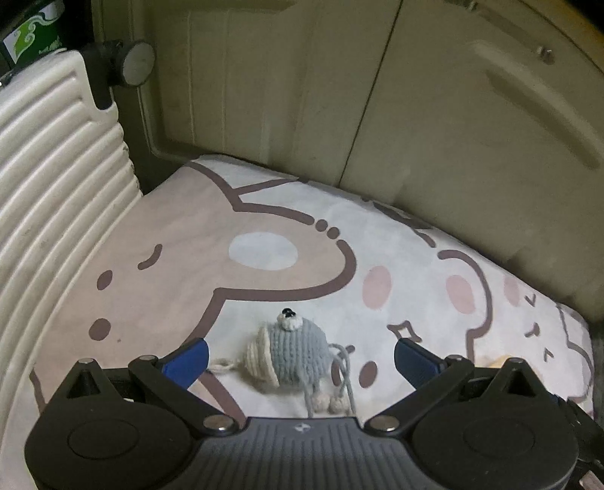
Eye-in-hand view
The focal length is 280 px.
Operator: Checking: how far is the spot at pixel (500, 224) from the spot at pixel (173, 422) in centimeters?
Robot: 36.0 cm.
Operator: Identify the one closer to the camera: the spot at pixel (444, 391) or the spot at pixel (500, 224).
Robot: The spot at pixel (444, 391).
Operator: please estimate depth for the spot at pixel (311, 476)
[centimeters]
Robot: 4.4 cm.
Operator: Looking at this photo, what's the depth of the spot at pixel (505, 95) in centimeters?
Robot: 15.9 cm.
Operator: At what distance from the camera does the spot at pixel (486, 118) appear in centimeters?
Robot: 18.8 cm.
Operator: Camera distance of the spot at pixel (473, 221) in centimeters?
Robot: 28.7 cm.
